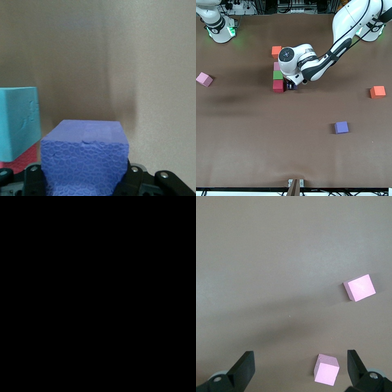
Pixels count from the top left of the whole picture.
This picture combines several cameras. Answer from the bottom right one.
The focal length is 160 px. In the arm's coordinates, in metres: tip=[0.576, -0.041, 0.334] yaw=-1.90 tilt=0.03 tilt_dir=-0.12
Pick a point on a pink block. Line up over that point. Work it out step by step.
Pink block: pixel (327, 369)
Going straight down, the gripper lands at: (307, 303)
Offset right in the image ≈ 0.055 m
Offset up in the image ≈ -0.187 m
Image right, in the arm's axes = (cos(yaw), sin(yaw)) = (cos(-1.90), sin(-1.90)) = (-0.323, -0.946)
Image up, in the arm's axes = (-sin(yaw), cos(yaw)) = (0.946, -0.323)
Move = offset right × image right + offset up × image up = 0.055 × (-0.323, -0.946) + (-0.187) × (0.946, -0.323) = (-0.195, 0.008) m
Goal = tip + move = (0.576, -0.041) + (-0.195, 0.008) = (0.381, -0.033) m
Length of the move = √((-0.195)² + 0.008²) = 0.195 m
Lined up before moving (within 0.02 m)? 0.195 ≥ 0.02, so no
